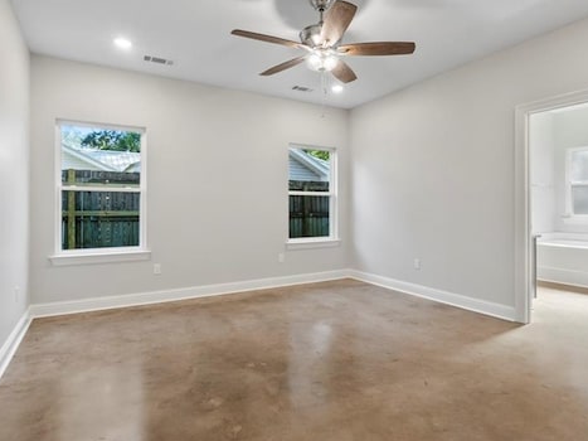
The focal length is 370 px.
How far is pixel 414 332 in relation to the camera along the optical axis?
11.2ft

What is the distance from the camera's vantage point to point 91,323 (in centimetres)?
394

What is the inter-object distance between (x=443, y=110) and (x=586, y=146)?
3.10m

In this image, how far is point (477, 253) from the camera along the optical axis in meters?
4.05

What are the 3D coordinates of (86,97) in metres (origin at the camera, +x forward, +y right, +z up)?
(4.42, -2.35, 1.40)

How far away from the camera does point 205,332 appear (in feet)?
11.8

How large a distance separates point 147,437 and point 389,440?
4.05 ft

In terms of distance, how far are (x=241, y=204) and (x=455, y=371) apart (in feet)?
11.9

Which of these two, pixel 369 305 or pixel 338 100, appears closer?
pixel 369 305

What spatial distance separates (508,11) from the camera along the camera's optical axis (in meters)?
3.03

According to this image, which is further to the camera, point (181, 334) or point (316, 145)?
point (316, 145)

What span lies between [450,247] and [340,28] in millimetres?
2901

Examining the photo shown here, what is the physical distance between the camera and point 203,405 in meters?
2.23

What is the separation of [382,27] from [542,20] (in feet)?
4.61

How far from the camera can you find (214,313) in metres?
4.22

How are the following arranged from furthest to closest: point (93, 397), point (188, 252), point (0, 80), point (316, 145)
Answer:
point (316, 145)
point (188, 252)
point (0, 80)
point (93, 397)

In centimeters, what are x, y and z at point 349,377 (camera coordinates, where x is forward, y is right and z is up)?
(252, 39, -110)

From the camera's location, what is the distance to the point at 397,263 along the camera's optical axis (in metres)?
5.22

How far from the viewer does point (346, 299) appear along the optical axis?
15.5 ft

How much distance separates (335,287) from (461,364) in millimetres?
2824

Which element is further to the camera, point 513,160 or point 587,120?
point 587,120

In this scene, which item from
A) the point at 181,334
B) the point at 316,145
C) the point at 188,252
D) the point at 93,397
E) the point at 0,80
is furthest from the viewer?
the point at 316,145

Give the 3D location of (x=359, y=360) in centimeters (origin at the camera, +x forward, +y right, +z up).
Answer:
(279, 51, -109)
